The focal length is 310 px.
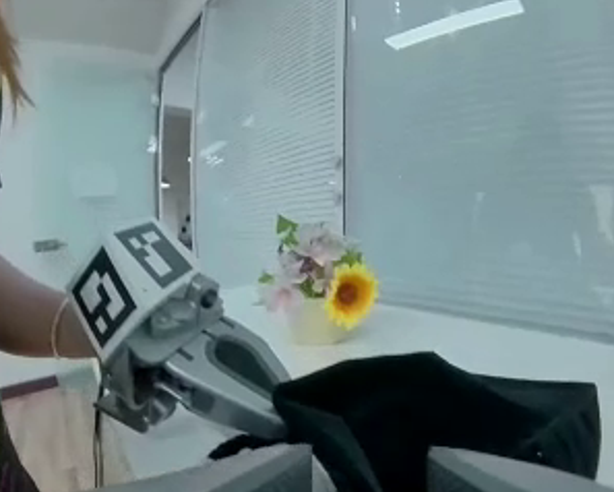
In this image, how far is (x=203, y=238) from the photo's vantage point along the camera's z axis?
162.8 centimetres

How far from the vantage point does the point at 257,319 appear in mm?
657

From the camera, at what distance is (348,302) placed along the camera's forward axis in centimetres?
45.4

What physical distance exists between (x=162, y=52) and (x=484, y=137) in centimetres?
269.7

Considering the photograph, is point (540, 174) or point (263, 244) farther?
point (263, 244)

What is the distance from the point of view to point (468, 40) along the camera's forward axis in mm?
577

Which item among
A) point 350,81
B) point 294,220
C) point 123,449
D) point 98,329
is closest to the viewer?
point 98,329

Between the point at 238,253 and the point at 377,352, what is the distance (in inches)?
38.68

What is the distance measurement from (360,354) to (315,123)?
29.11 inches

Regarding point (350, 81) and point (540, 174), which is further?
point (350, 81)

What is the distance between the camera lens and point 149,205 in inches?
94.32

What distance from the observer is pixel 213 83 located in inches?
60.38

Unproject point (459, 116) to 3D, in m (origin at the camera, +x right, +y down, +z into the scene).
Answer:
(0.317, -0.289, 0.606)

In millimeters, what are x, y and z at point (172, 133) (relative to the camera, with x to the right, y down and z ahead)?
(-1070, -899, 2427)

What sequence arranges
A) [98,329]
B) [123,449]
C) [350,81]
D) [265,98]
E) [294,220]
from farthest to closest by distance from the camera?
1. [265,98]
2. [294,220]
3. [350,81]
4. [123,449]
5. [98,329]

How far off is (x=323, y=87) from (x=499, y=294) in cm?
76.3

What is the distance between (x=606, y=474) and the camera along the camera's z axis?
13.3cm

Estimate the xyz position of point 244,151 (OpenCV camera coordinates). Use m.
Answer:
(-0.254, -0.381, 1.275)

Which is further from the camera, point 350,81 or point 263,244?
point 263,244

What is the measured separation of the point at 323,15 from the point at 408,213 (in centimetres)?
73.0

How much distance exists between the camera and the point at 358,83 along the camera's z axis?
82.0cm

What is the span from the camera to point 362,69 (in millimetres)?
808

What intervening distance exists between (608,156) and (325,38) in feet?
2.784
